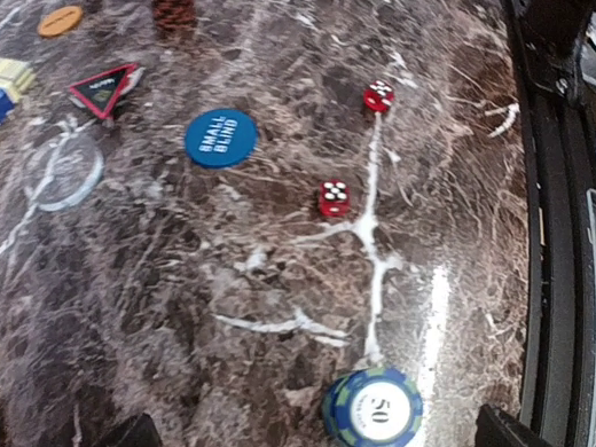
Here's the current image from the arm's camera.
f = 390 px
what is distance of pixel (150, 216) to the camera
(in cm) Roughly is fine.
Depth: 23 cm.
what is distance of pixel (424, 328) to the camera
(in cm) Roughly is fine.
Depth: 21 cm.
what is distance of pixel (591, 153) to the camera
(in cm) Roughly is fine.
Depth: 27 cm.
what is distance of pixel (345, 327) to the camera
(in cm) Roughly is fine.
Depth: 21 cm.
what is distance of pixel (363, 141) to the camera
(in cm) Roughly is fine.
Depth: 26 cm.
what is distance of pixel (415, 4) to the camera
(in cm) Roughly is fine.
Depth: 34 cm.
